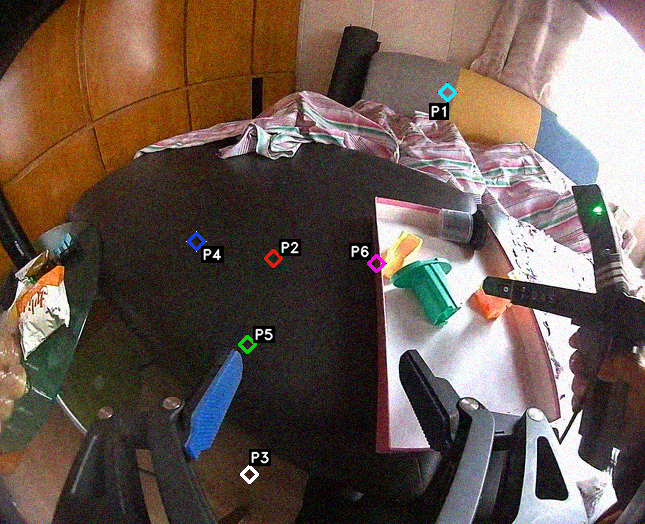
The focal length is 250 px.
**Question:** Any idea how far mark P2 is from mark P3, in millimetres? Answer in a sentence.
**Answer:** The distance is about 696 mm.

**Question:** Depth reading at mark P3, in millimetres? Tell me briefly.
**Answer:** Maybe 526 mm.

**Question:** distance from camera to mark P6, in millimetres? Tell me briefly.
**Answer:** Approximately 264 mm.

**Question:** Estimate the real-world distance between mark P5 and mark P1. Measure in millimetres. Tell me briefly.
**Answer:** Close to 1111 mm.

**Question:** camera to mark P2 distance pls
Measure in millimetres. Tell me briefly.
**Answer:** Somewhere near 286 mm.

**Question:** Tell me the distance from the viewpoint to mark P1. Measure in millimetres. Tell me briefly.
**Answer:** Roughly 758 mm.

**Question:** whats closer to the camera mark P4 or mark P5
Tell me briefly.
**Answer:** Mark P5, by the look of it.

